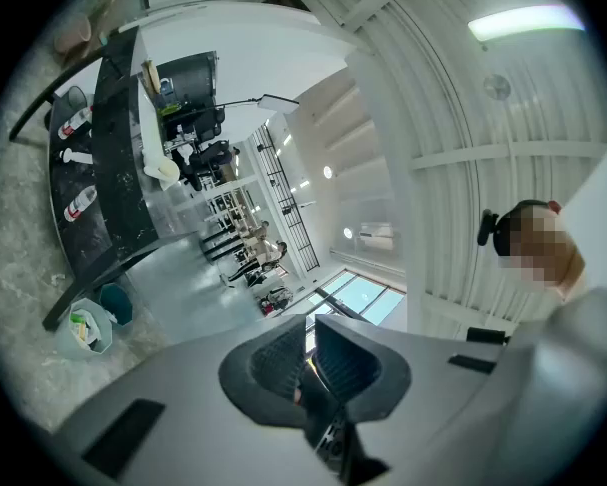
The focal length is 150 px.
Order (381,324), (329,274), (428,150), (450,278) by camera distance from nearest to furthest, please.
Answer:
(428,150) → (450,278) → (381,324) → (329,274)

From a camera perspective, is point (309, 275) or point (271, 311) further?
point (309, 275)

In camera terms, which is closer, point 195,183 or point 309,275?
point 195,183

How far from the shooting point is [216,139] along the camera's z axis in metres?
3.245

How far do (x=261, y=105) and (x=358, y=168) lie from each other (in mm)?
6056

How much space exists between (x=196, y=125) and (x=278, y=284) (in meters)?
6.949

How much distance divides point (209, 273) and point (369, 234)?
6.052 metres

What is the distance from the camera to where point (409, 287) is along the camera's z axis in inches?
79.20

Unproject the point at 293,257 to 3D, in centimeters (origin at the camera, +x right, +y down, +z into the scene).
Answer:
(-51.1, 74.1, 760.6)

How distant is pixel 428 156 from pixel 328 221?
7301 millimetres

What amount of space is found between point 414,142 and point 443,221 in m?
1.002

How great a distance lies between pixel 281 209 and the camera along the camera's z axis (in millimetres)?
7241

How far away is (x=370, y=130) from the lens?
5.021 metres

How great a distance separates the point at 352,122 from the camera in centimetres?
546.0

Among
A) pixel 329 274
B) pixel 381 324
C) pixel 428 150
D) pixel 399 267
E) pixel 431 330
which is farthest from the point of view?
pixel 329 274

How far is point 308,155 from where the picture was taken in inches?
289.22

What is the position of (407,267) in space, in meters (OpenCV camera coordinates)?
(1.513, 0.366, 1.903)

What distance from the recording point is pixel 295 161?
8.033m

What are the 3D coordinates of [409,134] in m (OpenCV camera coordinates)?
(1.180, -1.229, 1.235)

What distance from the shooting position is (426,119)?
1.011 m

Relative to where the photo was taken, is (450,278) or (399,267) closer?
(450,278)

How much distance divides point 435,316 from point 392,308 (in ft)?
10.729

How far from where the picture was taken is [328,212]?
831.4cm
